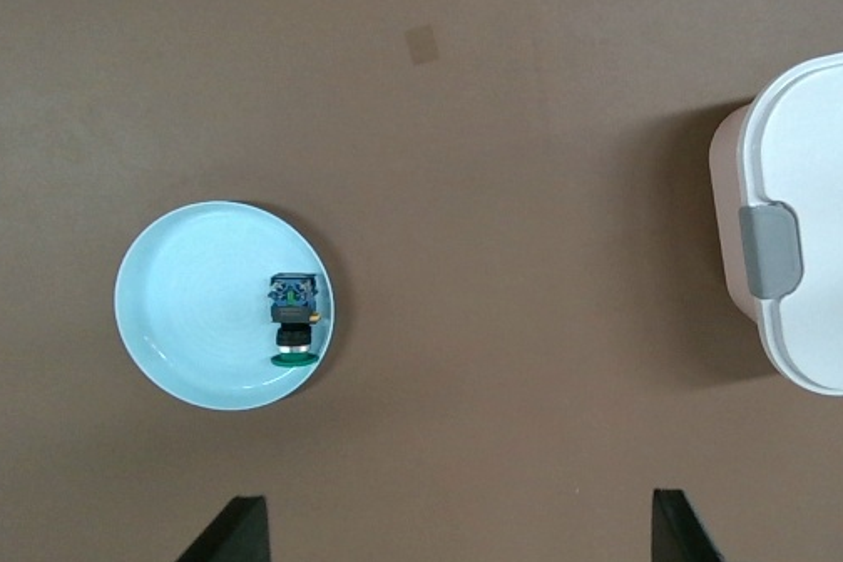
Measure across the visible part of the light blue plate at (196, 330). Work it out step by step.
True size: about 18.2 cm
Opposite edges: (224, 203), (224, 408)
Size in the image = 408 - 203 = 205 px
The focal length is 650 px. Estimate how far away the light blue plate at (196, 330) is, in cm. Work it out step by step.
Distance from the camera = focal length * true size / size in the image = 650 * 18.2 / 205 = 57.7 cm
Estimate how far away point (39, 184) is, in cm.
54.8
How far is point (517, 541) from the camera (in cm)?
62.3
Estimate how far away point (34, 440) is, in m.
0.582
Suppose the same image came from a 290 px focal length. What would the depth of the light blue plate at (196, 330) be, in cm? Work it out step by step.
Distance from the camera = focal length * true size / size in the image = 290 * 18.2 / 205 = 25.7 cm
